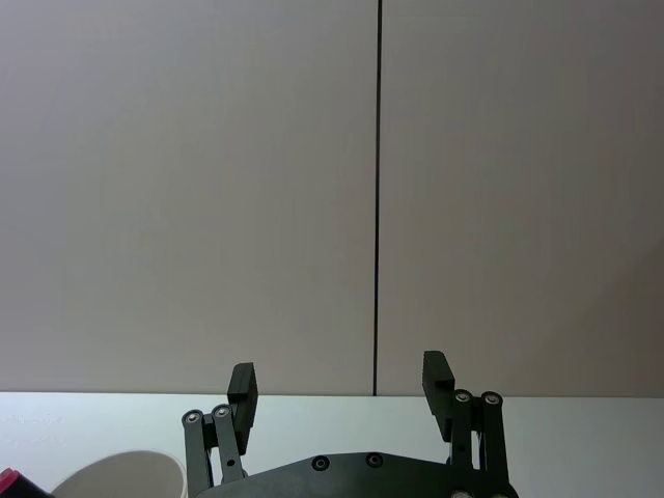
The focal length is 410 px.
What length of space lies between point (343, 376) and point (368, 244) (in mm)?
180

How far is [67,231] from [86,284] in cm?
6.9

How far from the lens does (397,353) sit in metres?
0.519

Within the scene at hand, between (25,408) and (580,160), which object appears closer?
(580,160)

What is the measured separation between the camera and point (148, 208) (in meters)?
0.474

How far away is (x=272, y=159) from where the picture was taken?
0.454 metres

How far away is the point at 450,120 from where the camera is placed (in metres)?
0.436

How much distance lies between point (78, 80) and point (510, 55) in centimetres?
45.7

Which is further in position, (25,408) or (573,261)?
(25,408)

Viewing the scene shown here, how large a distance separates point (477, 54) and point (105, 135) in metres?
0.410

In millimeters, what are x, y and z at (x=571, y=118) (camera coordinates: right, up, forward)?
(256, 139, 430)

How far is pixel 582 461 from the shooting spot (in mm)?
435

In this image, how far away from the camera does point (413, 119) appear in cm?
43.8

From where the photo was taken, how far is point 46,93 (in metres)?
0.441

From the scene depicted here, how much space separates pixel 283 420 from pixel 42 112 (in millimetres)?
446

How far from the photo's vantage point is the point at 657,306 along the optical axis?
487mm

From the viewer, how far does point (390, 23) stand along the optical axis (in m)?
0.412

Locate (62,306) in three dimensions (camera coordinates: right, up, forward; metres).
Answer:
(-0.339, -0.073, 0.514)

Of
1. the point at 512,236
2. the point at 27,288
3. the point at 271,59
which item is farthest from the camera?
the point at 27,288

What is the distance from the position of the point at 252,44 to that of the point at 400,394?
0.455 metres

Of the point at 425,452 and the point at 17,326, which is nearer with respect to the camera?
the point at 425,452

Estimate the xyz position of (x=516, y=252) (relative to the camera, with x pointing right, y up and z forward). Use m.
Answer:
(0.217, -0.004, 0.475)

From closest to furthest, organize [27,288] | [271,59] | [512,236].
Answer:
1. [271,59]
2. [512,236]
3. [27,288]
